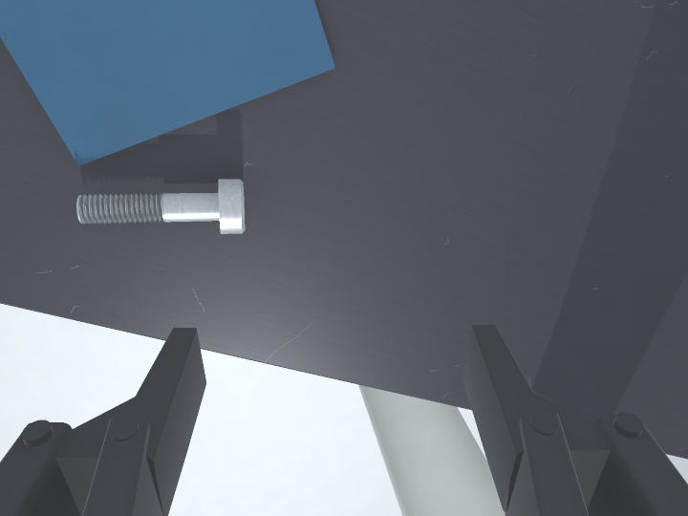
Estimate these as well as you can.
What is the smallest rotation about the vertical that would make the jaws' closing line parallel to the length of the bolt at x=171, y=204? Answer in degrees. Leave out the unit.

3

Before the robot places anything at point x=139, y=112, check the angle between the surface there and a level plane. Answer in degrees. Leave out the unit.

0

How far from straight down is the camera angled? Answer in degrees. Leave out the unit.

29

